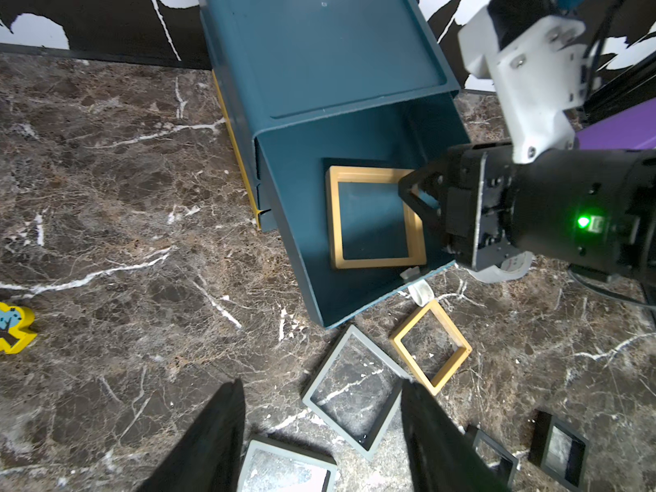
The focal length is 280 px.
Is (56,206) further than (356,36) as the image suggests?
Yes

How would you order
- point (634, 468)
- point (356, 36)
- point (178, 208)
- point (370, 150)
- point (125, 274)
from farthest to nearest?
point (634, 468)
point (178, 208)
point (125, 274)
point (370, 150)
point (356, 36)

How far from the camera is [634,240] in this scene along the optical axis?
0.375ft

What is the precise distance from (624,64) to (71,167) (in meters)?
1.006

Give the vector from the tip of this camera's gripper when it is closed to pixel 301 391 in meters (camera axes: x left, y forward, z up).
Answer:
(0.035, 0.268, -0.129)

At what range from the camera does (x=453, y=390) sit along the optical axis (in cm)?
40.7

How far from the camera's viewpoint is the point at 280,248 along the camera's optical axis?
40.2 centimetres

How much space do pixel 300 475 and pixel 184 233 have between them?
1.061 ft

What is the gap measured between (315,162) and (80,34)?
1.436 feet

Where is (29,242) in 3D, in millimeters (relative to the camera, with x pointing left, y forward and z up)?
(368, 339, 5)

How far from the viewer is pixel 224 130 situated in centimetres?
42.5

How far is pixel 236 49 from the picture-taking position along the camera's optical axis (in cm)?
20.0

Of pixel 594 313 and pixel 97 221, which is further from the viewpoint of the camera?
pixel 594 313

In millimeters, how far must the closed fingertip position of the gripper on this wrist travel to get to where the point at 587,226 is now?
135

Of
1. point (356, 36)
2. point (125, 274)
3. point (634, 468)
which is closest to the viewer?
point (356, 36)

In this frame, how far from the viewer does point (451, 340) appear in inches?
16.73

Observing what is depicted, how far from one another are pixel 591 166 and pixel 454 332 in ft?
1.077

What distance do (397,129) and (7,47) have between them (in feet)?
1.905

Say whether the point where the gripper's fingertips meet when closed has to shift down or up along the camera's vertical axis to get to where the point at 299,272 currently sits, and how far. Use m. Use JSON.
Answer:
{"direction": "up", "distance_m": 0.030}

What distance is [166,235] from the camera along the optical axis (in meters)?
0.373

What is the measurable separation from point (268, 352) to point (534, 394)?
41.2 cm

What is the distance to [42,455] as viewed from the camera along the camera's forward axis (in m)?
0.297

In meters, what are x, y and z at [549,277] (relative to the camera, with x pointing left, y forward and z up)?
(-0.392, 0.491, -0.051)

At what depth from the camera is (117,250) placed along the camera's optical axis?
357 mm

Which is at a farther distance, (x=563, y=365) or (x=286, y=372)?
(x=563, y=365)

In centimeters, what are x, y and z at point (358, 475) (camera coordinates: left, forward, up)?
(-3.9, 35.5, -27.1)

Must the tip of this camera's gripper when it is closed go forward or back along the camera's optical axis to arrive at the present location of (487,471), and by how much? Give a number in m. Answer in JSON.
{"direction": "back", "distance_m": 0.034}
